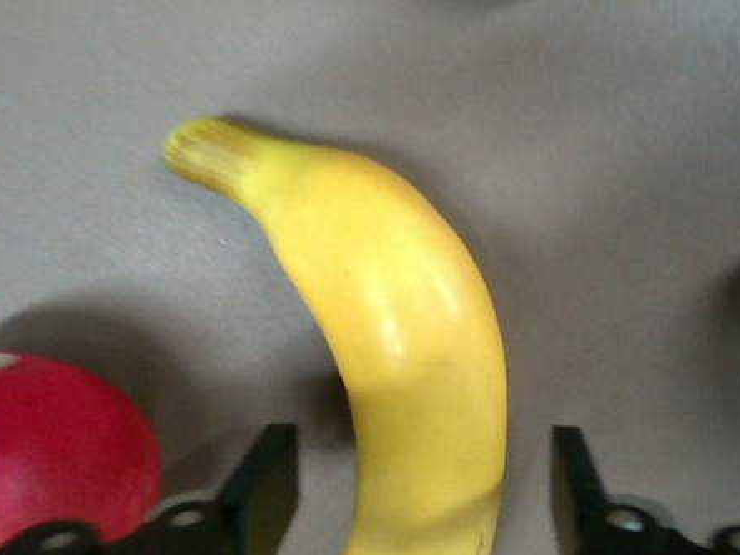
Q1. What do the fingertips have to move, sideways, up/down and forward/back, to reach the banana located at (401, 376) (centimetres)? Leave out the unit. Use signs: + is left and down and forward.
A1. (+0.3, -3.4, -2.3)

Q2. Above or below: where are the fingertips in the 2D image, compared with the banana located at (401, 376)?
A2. below

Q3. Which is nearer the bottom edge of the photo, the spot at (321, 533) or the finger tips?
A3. the spot at (321, 533)

